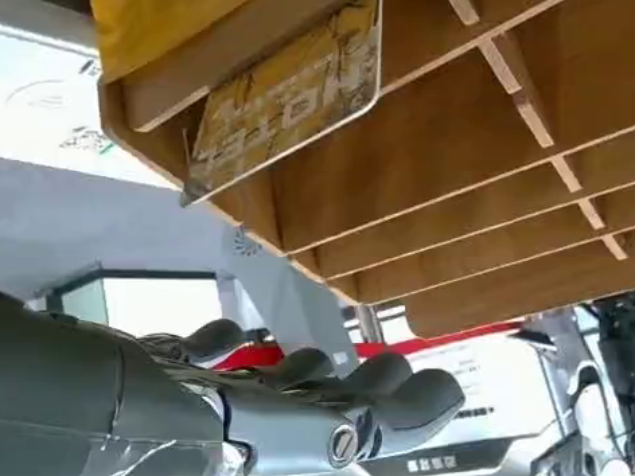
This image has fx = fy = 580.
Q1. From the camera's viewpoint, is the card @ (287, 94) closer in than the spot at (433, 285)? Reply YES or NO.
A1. YES

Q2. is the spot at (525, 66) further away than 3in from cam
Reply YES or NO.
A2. YES

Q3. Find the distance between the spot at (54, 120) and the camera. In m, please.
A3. 0.228m from the camera.

